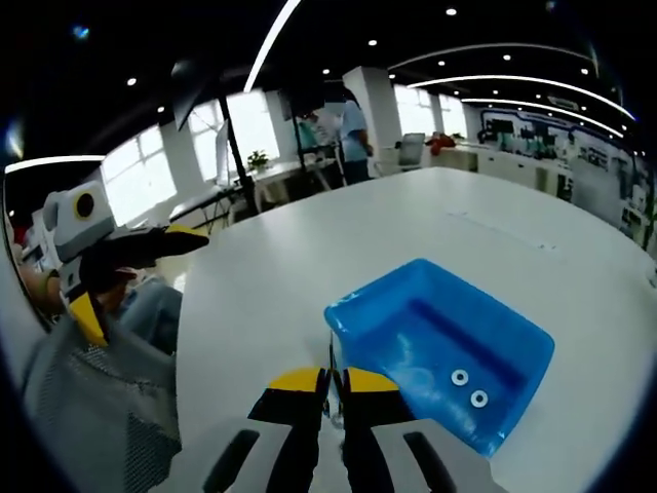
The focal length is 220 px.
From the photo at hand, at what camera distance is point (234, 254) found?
0.44 m

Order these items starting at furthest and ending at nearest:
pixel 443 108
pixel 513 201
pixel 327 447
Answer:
1. pixel 443 108
2. pixel 513 201
3. pixel 327 447

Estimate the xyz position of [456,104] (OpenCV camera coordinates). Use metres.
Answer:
(3.539, -4.500, 4.126)

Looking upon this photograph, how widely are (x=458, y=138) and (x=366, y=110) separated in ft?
7.37

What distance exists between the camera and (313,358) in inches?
7.73

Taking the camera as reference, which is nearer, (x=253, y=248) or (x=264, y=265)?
(x=264, y=265)

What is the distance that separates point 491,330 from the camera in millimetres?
146

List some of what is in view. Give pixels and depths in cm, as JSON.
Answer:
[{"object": "blue container", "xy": [362, 314], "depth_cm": 19.7}]

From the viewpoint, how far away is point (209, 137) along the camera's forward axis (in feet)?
10.13

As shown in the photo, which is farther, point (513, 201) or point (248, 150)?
point (248, 150)

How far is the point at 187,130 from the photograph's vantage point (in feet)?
9.24

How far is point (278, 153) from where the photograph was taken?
12.442 ft

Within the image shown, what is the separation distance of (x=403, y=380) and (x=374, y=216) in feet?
1.26

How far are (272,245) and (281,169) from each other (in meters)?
1.93

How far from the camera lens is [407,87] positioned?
3610 millimetres

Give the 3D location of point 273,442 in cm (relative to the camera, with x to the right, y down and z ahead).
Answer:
(-1.6, 5.0, 4.3)

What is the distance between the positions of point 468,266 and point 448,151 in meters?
2.70

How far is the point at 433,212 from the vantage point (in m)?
0.45
